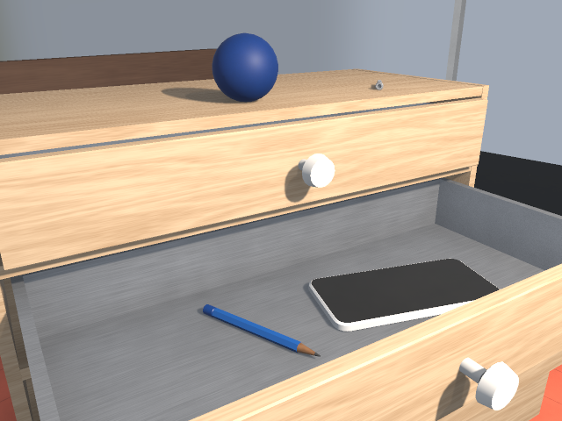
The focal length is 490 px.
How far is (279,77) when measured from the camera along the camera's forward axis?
0.606 meters

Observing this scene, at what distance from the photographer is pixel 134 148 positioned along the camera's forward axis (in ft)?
1.101

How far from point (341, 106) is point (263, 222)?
0.127 metres

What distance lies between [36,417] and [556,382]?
1.874ft

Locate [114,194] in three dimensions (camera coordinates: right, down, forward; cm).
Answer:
(-11.5, -1.1, 33.8)

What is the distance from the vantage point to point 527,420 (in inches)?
20.73

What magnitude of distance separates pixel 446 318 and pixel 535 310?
8.4 centimetres

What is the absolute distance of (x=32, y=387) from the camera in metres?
0.456

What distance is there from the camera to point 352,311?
405 mm

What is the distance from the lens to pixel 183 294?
44.0 centimetres

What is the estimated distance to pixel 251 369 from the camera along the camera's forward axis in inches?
13.80

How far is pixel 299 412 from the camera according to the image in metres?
0.236

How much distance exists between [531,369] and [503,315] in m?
0.188

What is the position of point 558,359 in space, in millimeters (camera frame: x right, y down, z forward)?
(266, 143, 478)

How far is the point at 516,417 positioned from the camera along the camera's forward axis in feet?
1.672

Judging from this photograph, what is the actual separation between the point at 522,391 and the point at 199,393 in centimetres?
34.7

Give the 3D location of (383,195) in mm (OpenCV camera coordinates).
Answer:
(110, -17, 536)

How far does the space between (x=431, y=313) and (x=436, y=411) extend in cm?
11.6
